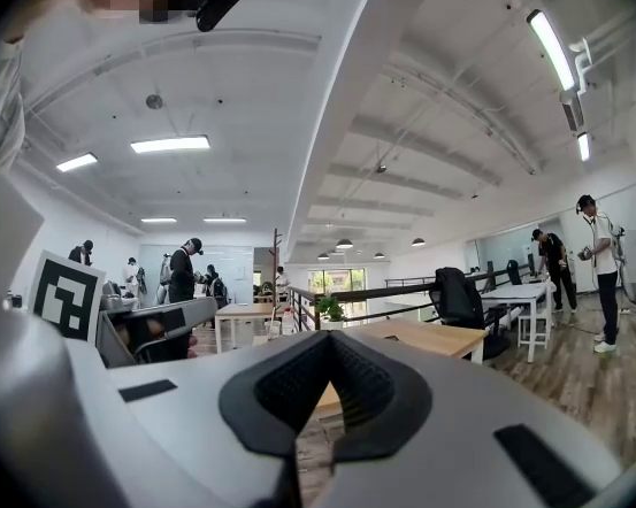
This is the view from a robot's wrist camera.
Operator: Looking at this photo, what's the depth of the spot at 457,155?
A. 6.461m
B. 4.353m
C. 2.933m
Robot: C. 2.933m
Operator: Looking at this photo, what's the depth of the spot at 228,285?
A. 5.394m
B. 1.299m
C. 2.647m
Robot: A. 5.394m
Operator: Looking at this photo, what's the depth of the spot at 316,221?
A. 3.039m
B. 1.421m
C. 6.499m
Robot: C. 6.499m
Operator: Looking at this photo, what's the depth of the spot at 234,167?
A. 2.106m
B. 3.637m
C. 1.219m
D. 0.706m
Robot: B. 3.637m
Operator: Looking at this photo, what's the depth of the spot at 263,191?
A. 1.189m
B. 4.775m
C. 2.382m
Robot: B. 4.775m
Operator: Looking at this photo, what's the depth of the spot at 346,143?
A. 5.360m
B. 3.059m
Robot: B. 3.059m
